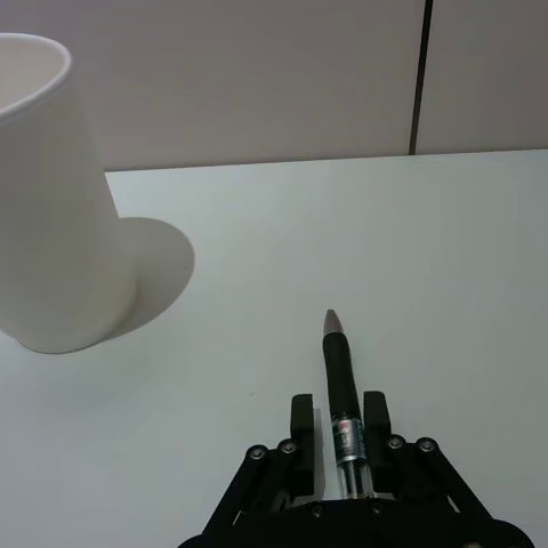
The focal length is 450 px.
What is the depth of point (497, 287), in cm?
23.4
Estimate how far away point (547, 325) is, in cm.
21.9
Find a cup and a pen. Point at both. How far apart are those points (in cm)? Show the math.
Cup: at (49, 274), depth ≈ 17.5 cm
Pen: at (354, 473), depth ≈ 15.4 cm
Offset across the image ≈ 13.6 cm
Depth offset = 17.5 - 15.4 = 2.1 cm
Distance = √(offset across the image² + depth offset²) = √(13.6² + 2.1²) = 13.8 cm
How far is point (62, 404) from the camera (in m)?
0.199
